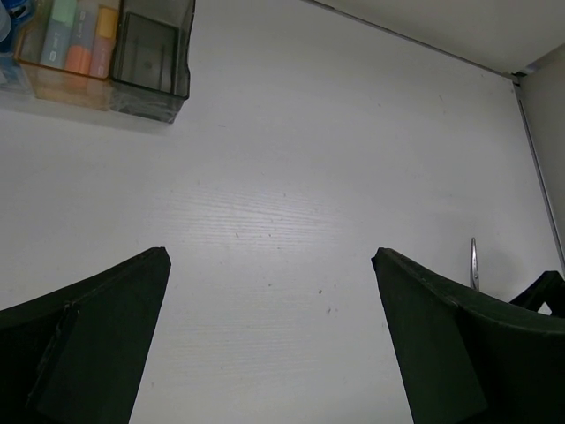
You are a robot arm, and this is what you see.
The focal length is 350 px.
> Tell me if the spot at pixel x=269, y=396 is farther away than the spot at pixel x=523, y=64. Write 1 for yes and 0 for no.
0
> Which is closer to where the photo was taken from, the spot at pixel x=71, y=275 or the spot at pixel x=433, y=252?
the spot at pixel x=71, y=275
> I need to know which of the spot at pixel x=410, y=138 and the spot at pixel x=224, y=196 is farther from the camera.
the spot at pixel x=410, y=138
> What is the depth value of the spot at pixel x=365, y=404 in m?
0.431 metres
> The spot at pixel x=410, y=138 to the spot at pixel x=433, y=252, how far in m?
0.202 metres
